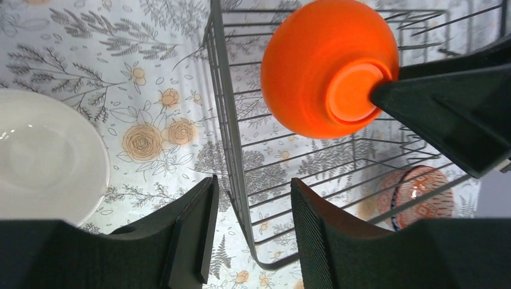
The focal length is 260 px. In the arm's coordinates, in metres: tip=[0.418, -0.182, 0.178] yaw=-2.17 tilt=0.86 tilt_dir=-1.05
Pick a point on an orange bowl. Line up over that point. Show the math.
Orange bowl: at (331, 57)
Where the gripper would land: (189, 147)
Gap right in the picture ≈ 0.056 m
Gap up in the picture ≈ 0.074 m
Picture right, in the arm's axes = (cos(yaw), sin(yaw)) = (cos(-2.17), sin(-2.17)) = (-0.564, -0.826)
Picture up, in the arm's axes = (-sin(yaw), cos(yaw)) = (0.826, -0.564)
Move = gap right × picture right + gap up × picture up = 0.056 × (-0.564, -0.826) + 0.074 × (0.826, -0.564) = (0.030, -0.088) m
New position = tip + move = (0.418, -0.182) + (0.030, -0.088) = (0.448, -0.270) m
Length of the move = √(0.030² + (-0.088)²) = 0.093 m
Already lined up (within 0.02 m)? 0.093 ≥ 0.02, so no
